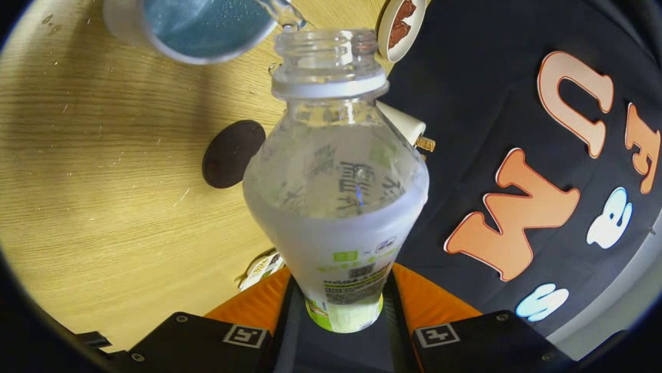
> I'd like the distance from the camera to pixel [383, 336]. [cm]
70.6
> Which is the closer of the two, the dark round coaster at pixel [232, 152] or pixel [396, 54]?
dark round coaster at pixel [232, 152]
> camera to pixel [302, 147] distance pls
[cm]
7.0
